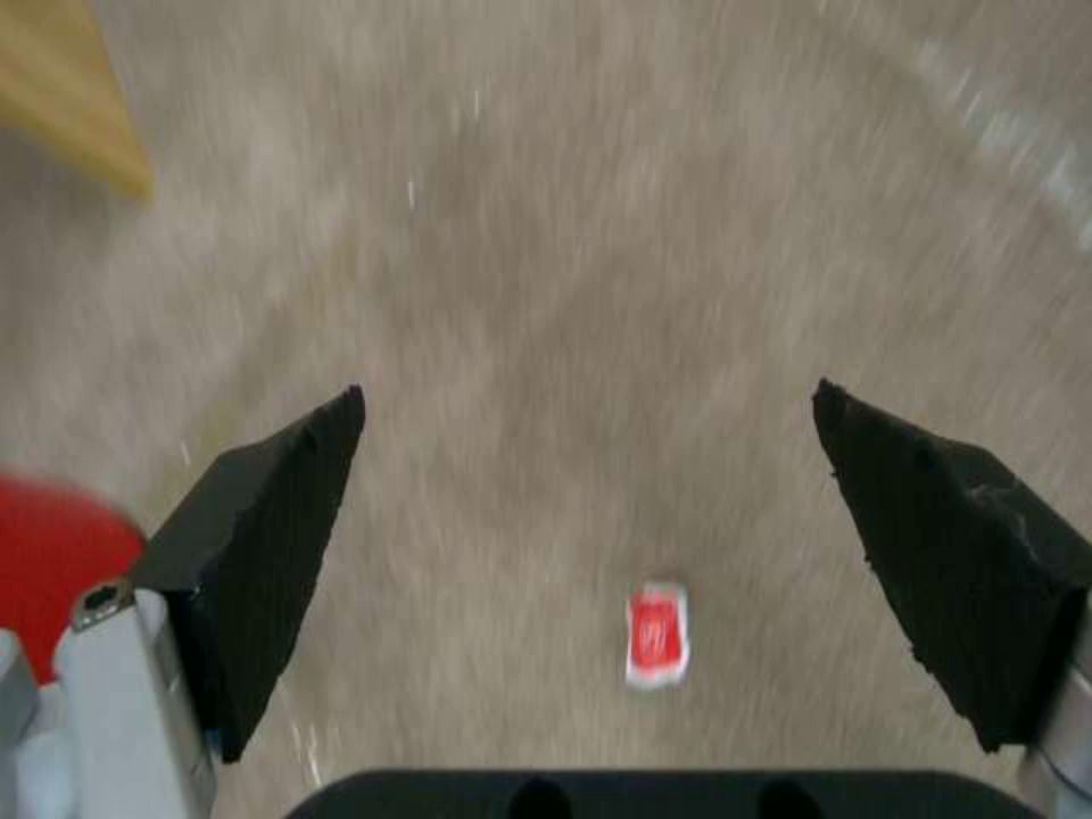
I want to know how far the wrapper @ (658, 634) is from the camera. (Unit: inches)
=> 14.7
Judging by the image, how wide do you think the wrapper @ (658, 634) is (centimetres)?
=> 4.0
